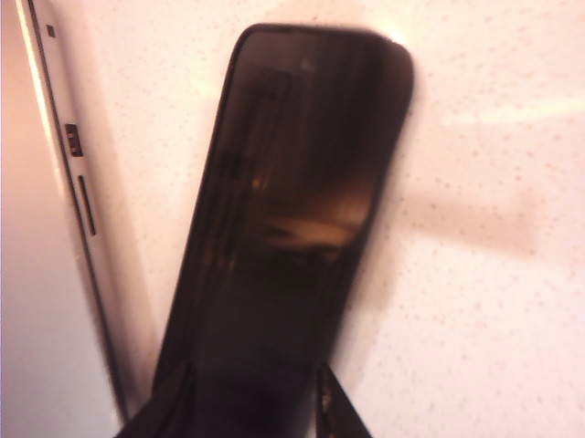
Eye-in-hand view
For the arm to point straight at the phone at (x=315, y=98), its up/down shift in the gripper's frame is 4.6 centimetres up.
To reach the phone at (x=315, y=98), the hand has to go right.
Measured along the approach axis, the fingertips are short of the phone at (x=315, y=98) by 6.9 centimetres.
